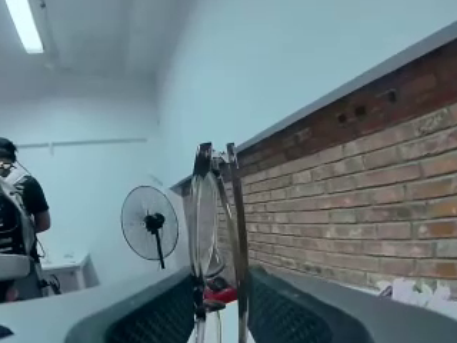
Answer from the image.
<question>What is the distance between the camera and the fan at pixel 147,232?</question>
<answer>225.9cm</answer>
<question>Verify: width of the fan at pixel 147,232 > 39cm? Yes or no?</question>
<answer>yes</answer>
